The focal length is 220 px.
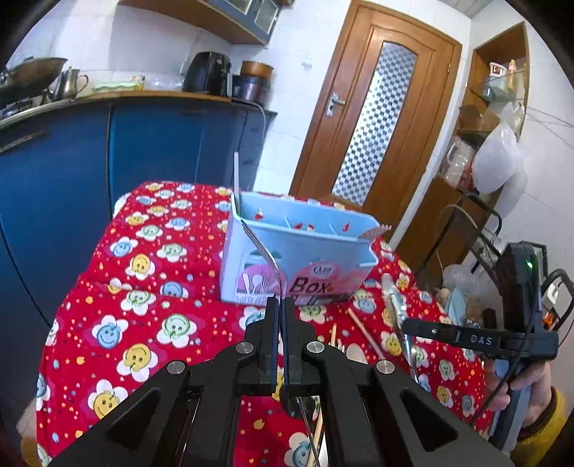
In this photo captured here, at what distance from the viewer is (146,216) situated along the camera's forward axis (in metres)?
0.319

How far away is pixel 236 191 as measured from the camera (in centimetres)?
22.0

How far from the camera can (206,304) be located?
0.755 feet

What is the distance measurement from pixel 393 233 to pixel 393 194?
0.313 m

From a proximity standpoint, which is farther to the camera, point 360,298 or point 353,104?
point 353,104

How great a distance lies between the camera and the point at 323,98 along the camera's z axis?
1.264m

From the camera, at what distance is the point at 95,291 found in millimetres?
182

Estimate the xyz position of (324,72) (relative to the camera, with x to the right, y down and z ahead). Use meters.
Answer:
(0.288, -1.195, 1.163)

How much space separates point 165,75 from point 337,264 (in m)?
1.398

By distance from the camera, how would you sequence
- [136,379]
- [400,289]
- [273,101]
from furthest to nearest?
[273,101], [400,289], [136,379]

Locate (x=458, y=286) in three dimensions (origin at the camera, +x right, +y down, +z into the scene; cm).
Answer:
(52.0, 12.0, 49.3)

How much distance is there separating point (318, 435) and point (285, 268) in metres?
0.167

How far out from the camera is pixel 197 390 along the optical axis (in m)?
0.060

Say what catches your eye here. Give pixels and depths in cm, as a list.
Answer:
- wooden door (373, 122): 125.2 cm
- pale blue box (305, 259): 22.1 cm

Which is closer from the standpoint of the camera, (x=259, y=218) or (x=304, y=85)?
(x=259, y=218)

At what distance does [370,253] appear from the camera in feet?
0.948

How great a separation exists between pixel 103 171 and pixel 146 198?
11.57 inches

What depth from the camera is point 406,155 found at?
1.270 m
